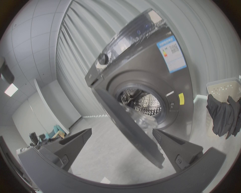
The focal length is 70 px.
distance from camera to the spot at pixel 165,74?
20.4 cm.
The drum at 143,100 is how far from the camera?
65.6 cm.
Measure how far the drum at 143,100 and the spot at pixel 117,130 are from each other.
69.4 cm.
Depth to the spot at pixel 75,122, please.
320.9 cm.
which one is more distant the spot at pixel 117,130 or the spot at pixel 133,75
The spot at pixel 117,130.
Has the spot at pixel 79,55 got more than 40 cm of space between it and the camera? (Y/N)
Y.
